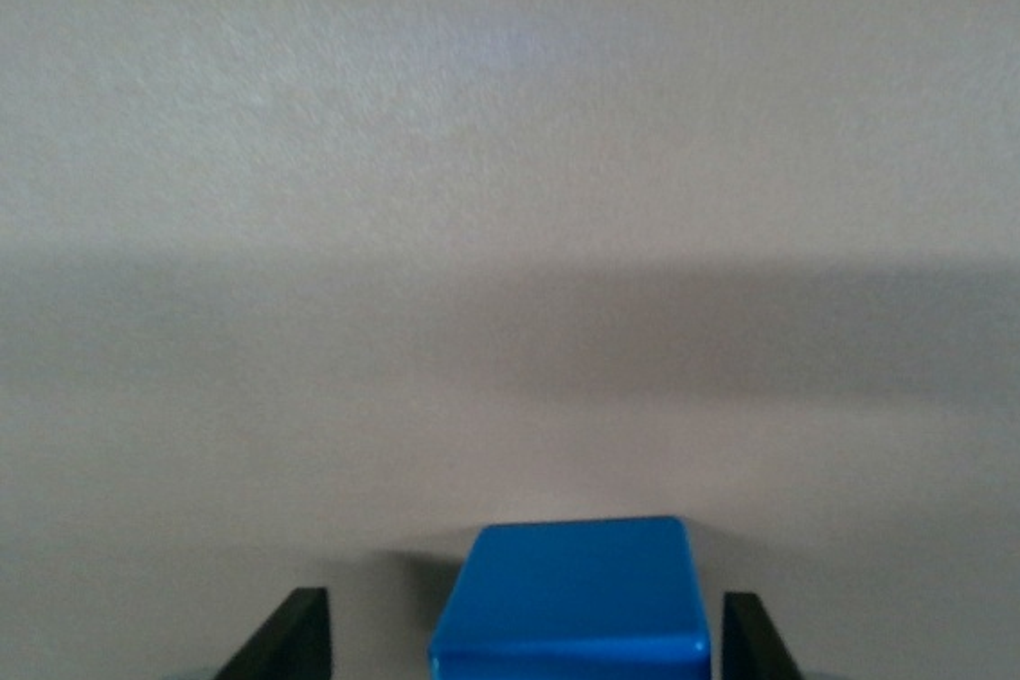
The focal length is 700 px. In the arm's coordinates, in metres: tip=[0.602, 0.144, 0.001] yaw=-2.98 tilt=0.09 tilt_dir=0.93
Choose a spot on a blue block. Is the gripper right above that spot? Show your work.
Blue block: pixel (567, 653)
Spot straight below the gripper: (534, 612)
Gap right in the image ≈ 0.011 m
Gap up in the image ≈ 0.016 m (measured parallel to the ground, though from here the point appears below the landing spot)
Image right, in the arm's axes = (cos(yaw), sin(yaw)) = (cos(-2.98), sin(-2.98)) = (-0.987, -0.161)
Image up, in the arm's axes = (-sin(yaw), cos(yaw)) = (0.161, -0.987)
Move = gap right × image right + gap up × image up = 0.011 × (-0.987, -0.161) + 0.016 × (0.161, -0.987) = (-0.008, -0.018) m
New position = tip + move = (0.602, 0.144) + (-0.008, -0.018) = (0.594, 0.126) m
Length of the move = √((-0.008)² + (-0.018)²) = 0.01970 m
Lined up (within 0.02 m)? 0.01970 < 0.02, so yes
